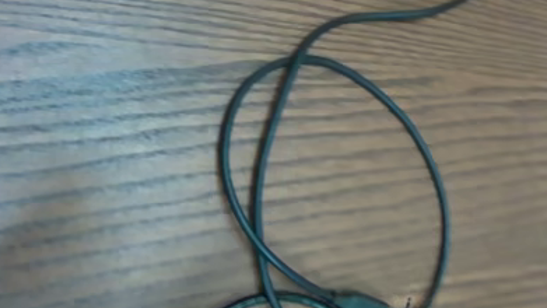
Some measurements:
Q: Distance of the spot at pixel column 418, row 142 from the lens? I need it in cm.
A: About 25.5cm
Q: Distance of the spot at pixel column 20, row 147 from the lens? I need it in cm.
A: About 17.4cm
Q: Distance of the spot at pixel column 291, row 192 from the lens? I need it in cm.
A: About 22.0cm
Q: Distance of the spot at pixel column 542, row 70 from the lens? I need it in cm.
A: About 31.0cm
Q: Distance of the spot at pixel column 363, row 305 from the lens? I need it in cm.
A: About 22.9cm
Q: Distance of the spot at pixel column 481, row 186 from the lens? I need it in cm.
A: About 27.7cm
